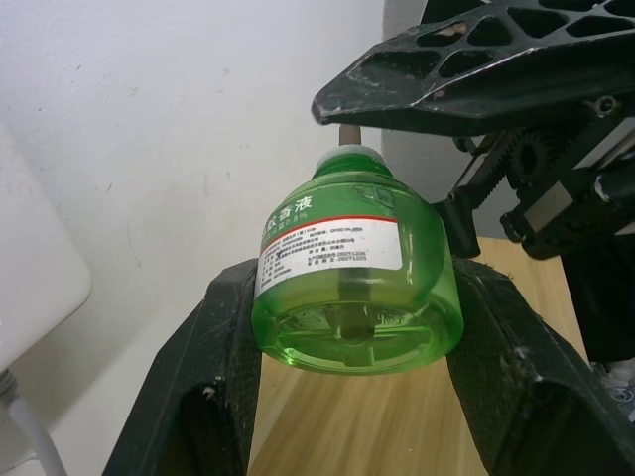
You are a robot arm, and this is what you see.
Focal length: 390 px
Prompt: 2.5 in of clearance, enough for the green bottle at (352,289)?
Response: Yes

